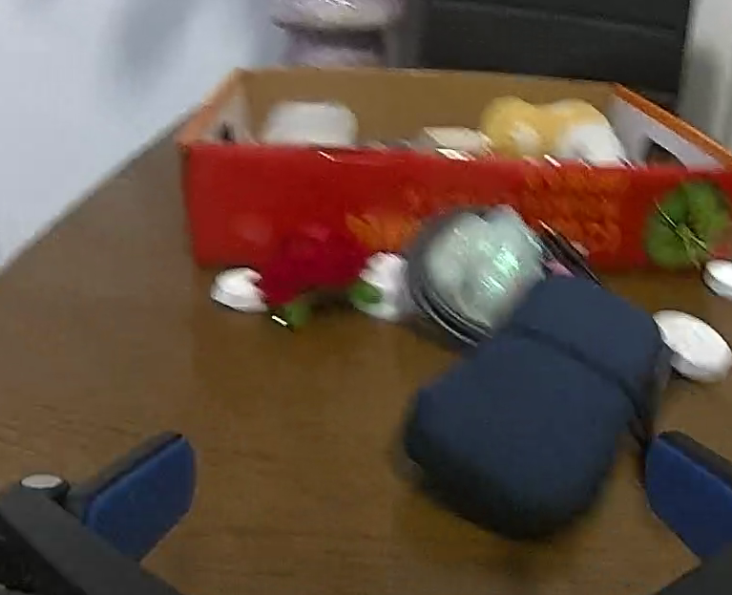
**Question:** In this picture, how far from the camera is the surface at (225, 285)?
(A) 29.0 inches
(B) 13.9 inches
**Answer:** (B) 13.9 inches

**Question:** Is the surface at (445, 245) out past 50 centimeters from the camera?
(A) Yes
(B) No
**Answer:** (B) No

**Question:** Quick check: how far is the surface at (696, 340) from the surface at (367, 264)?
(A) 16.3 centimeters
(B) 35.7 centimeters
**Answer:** (A) 16.3 centimeters

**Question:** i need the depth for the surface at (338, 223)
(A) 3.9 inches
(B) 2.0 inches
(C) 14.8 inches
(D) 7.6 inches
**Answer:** (C) 14.8 inches

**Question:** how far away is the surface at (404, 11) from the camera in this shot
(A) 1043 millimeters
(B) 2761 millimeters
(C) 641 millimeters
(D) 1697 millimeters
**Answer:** (C) 641 millimeters

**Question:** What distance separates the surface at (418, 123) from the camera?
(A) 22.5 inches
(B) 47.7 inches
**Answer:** (A) 22.5 inches

